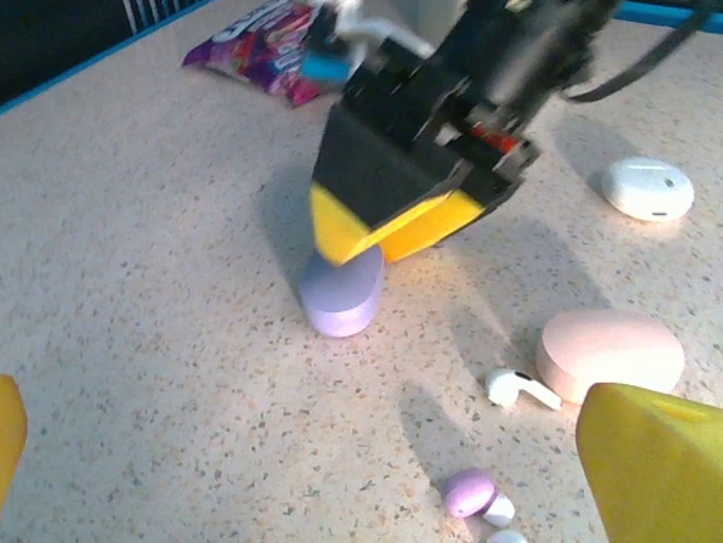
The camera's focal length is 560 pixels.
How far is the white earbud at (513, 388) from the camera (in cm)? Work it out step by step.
Real size ≈ 2.8 cm
Edges: (485, 386), (551, 391)
Size in the image = sqrt((551 - 485)^2 + (391 - 386)^2) = 66 px
Distance from the camera = focal length * real size / size in the image = 560 * 2.8 / 66 = 23.8 cm
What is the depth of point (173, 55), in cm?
57.9
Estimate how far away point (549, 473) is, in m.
0.231
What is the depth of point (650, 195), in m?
0.328
